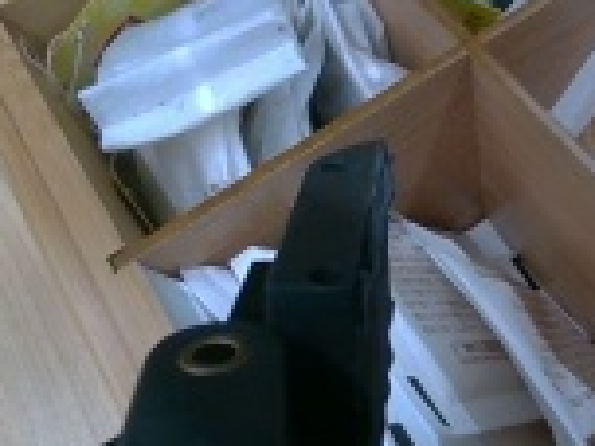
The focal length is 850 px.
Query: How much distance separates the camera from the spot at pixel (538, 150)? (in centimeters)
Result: Around 14.4 centimeters
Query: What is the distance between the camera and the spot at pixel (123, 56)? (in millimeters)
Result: Around 171 millimeters
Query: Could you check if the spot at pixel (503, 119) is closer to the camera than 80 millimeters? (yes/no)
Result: No
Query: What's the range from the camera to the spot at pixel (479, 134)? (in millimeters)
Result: Around 164 millimeters
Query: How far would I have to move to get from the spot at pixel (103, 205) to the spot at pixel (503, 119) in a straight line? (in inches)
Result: Around 2.8 inches
